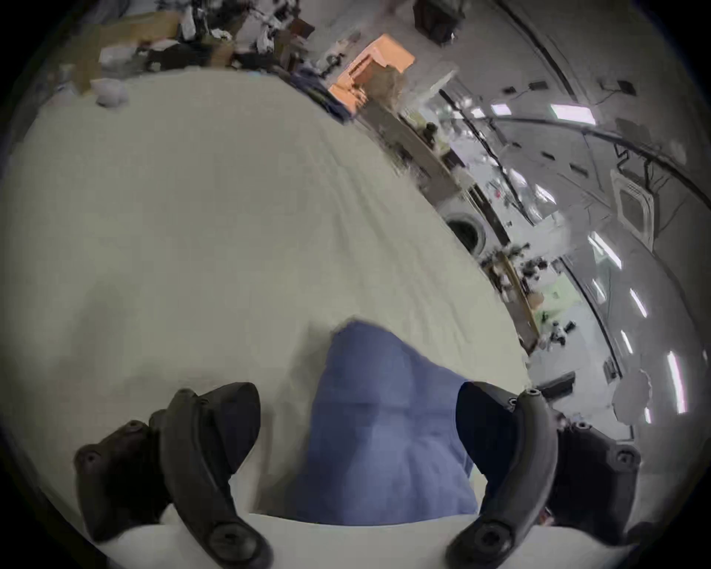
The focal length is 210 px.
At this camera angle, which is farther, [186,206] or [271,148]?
[271,148]

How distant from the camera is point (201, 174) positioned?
5.85 inches

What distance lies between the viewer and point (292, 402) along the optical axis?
0.132 meters

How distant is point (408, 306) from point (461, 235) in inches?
54.65

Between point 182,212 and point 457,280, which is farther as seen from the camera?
point 457,280

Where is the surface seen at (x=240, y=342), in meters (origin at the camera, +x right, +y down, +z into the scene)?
(-0.078, 0.038, 0.126)

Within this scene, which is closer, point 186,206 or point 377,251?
point 186,206

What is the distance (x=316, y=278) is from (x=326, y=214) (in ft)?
0.345

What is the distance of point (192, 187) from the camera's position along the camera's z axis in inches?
5.41

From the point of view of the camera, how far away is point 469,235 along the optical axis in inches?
55.24

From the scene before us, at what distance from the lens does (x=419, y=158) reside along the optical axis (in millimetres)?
1217

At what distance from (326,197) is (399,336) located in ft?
0.703

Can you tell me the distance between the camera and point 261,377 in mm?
125

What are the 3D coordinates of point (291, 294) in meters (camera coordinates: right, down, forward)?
(-0.055, 0.008, 0.174)

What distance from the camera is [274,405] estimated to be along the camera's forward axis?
122 mm

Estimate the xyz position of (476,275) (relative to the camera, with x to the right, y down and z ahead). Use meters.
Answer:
(0.636, -0.050, 1.002)

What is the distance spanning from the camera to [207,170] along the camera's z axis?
0.155m

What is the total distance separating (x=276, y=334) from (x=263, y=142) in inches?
10.41

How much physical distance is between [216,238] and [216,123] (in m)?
0.194

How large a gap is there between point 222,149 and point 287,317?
0.208 meters

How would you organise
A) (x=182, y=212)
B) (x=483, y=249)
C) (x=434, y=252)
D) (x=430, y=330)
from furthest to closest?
(x=483, y=249)
(x=434, y=252)
(x=430, y=330)
(x=182, y=212)

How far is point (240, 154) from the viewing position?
197 mm

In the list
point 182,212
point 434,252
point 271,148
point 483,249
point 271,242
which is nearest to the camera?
point 182,212
